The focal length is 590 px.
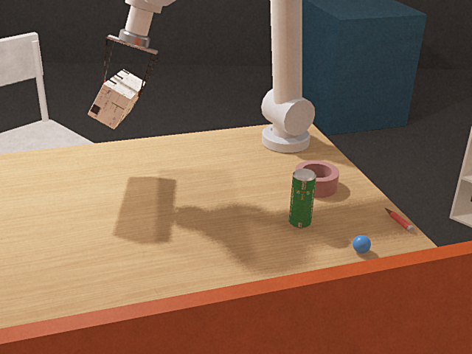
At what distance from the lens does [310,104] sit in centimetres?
166.7

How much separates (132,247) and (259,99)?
2.926 meters

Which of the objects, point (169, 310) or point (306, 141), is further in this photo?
point (306, 141)

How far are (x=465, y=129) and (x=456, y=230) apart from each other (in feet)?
4.013

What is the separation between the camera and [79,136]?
2.486 m

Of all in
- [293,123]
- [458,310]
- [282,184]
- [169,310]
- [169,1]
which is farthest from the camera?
[293,123]

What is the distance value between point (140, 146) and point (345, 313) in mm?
1173

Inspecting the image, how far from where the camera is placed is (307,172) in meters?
1.333

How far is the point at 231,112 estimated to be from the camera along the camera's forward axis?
390.6 centimetres

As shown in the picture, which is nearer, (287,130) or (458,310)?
(458,310)

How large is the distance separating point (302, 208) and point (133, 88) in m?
0.488

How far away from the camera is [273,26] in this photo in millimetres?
1555

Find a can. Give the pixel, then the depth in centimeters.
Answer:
[302, 198], 133.0 centimeters

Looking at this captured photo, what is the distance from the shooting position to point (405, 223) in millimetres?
1378

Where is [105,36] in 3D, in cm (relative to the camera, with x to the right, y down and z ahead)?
(-101.7, -109.2, 458.1)

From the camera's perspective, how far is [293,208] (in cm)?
135.3

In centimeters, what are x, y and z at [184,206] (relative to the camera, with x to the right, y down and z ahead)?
(-12.7, 7.3, 144.1)

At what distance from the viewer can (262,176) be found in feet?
5.192

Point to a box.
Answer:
[116,99]
